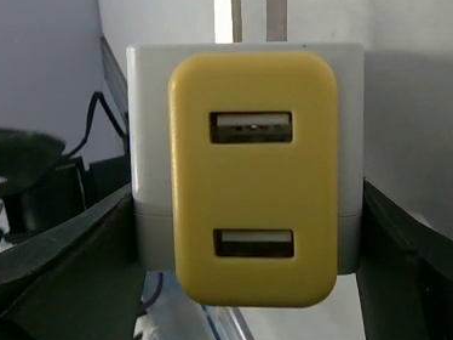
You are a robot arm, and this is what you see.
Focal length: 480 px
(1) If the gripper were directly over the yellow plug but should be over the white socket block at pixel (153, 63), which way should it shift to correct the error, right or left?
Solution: left
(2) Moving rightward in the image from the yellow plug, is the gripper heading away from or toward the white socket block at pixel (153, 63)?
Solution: away from
